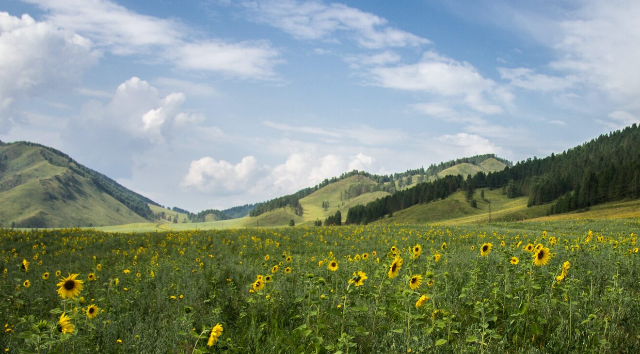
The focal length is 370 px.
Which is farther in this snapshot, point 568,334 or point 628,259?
point 628,259

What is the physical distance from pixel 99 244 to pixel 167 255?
5.87 m

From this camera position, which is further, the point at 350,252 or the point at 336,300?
the point at 350,252

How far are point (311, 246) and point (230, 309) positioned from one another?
32.2ft

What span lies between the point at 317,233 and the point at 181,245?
336 inches

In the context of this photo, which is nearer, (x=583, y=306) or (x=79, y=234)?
(x=583, y=306)

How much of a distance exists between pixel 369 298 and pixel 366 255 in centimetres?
250

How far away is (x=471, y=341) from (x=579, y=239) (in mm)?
10128

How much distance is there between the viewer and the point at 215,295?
482 cm

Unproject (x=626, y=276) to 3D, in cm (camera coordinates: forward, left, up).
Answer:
(617, -523, -171)

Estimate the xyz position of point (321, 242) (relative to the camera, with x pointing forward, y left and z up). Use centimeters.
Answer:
(1683, -6, -304)

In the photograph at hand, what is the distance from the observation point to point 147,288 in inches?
286

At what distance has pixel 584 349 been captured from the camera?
3.30m

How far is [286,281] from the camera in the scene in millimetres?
7077

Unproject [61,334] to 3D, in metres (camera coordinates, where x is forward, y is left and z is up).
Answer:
(2.97, 2.11, -1.29)

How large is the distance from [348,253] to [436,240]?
18.7 feet

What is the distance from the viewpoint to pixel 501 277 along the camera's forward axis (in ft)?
18.5

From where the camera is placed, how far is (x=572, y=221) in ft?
109

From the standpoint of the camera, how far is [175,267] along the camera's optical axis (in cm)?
877

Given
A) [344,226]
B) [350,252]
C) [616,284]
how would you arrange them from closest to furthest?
[616,284] → [350,252] → [344,226]

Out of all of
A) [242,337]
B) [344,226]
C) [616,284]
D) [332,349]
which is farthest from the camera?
[344,226]

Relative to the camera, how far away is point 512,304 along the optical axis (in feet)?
14.9

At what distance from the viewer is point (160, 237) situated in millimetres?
18823
